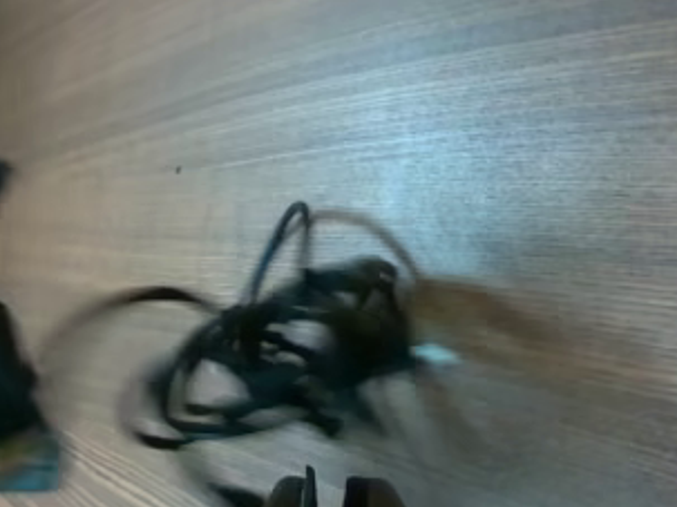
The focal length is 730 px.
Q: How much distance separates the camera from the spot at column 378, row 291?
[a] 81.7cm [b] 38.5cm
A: b
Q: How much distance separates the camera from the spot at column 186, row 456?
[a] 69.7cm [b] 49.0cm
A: b
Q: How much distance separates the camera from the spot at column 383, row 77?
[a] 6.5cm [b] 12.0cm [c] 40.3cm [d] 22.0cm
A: c
